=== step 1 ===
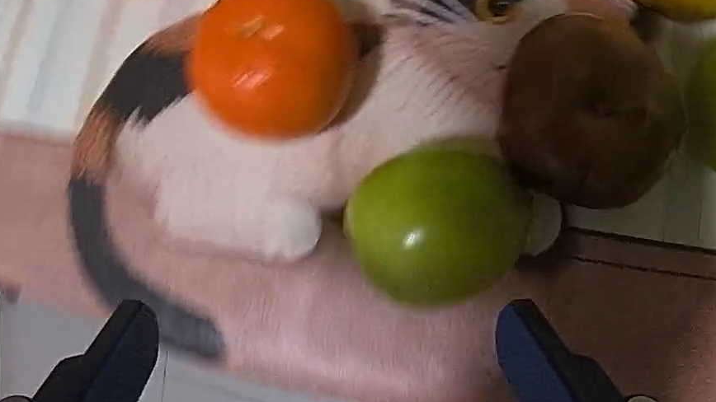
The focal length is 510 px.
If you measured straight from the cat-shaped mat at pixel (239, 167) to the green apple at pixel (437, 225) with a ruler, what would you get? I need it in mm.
99 mm
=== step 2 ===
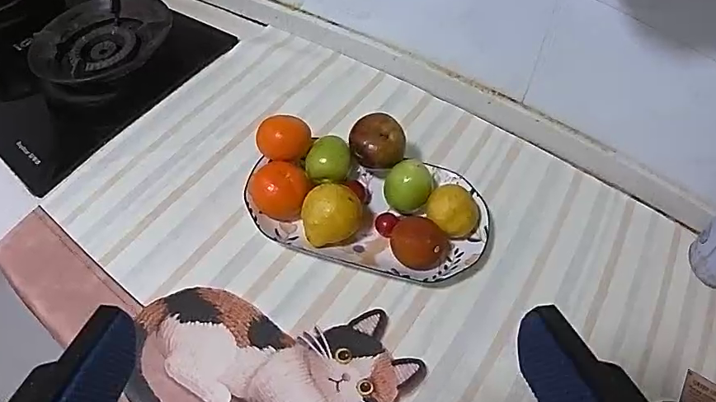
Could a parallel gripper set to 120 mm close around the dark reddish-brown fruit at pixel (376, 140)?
Yes
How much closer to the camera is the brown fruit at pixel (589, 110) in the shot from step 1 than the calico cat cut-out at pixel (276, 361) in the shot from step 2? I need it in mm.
336 mm
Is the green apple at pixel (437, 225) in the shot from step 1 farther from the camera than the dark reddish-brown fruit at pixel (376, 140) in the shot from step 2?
No
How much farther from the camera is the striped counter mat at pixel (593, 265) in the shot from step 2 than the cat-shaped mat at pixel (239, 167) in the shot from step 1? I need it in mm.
318 mm
